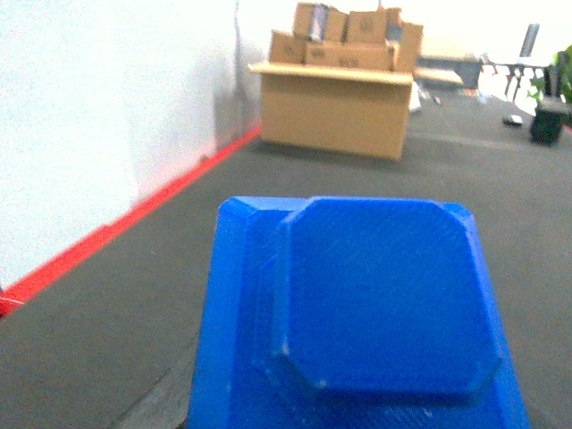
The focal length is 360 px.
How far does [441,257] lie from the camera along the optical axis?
0.207 ft

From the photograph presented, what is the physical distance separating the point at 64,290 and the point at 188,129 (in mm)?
547

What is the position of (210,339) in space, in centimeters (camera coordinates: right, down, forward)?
(-1.6, 2.2, 6.8)

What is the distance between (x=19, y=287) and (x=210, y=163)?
23.53 inches

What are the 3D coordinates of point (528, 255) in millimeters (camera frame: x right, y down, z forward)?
(435, 58, 667)

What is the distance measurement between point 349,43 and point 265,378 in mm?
1173

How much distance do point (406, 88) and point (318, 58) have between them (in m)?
0.281

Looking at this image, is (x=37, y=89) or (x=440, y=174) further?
(x=440, y=174)

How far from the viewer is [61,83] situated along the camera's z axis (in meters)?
0.565

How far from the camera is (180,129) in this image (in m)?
0.915

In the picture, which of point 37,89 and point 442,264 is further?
point 37,89

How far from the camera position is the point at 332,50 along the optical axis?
1074 millimetres

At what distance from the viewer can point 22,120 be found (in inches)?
20.36

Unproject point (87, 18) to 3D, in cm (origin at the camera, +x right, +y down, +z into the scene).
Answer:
(-34.0, -33.9, 59.0)

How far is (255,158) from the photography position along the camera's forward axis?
1086 mm

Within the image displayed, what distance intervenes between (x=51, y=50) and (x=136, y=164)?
0.269 meters

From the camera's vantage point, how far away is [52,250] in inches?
23.50

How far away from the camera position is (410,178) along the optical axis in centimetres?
100.2

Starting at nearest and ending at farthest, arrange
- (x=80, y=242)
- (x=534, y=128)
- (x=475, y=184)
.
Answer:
(x=80, y=242)
(x=475, y=184)
(x=534, y=128)

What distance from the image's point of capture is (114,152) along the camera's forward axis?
2.306ft

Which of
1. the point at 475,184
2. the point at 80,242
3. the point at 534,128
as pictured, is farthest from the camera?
the point at 534,128

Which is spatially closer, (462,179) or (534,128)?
(462,179)

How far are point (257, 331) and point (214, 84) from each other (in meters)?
1.091
